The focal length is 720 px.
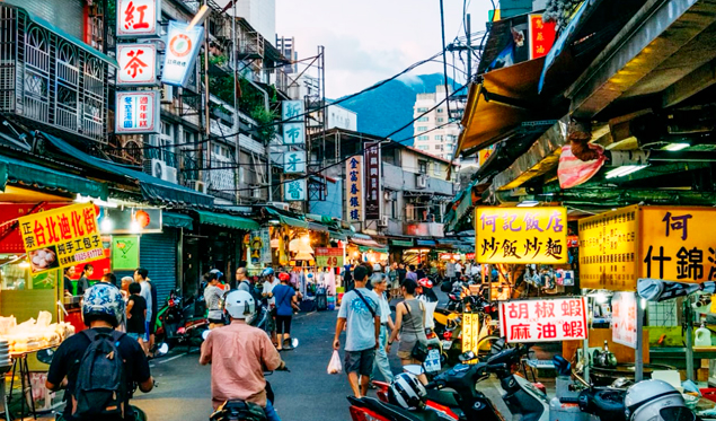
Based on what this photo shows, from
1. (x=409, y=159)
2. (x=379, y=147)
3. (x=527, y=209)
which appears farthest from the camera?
(x=409, y=159)

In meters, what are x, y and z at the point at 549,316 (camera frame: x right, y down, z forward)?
(2.35, 1.30, 8.96)

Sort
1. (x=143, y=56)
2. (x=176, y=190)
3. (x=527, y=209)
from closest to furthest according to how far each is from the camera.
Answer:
1. (x=527, y=209)
2. (x=176, y=190)
3. (x=143, y=56)

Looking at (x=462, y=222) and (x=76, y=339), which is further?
(x=462, y=222)

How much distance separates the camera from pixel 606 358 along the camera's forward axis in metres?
10.4

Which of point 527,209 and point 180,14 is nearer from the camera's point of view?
point 527,209

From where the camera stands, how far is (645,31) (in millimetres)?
4161

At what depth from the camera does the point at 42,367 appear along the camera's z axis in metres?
11.0

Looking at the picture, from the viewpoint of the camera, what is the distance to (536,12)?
10062mm

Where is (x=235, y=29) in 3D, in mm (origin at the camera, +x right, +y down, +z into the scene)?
(-5261, -7717, 30801)

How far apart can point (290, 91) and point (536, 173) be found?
3879 centimetres

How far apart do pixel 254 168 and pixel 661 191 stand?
27.5 meters

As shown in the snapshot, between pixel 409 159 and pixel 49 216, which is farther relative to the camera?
pixel 409 159

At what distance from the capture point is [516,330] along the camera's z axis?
8.89 meters

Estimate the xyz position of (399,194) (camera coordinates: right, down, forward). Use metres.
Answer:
(3.31, -1.26, 57.77)

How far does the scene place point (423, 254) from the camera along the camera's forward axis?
218 feet

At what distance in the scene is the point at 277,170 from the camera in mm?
40059

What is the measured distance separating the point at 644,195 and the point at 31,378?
956cm

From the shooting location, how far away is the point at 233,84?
106ft

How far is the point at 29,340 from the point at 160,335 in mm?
8142

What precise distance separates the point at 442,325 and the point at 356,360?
655 cm

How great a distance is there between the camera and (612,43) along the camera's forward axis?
4768 mm

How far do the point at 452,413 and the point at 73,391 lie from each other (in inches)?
129
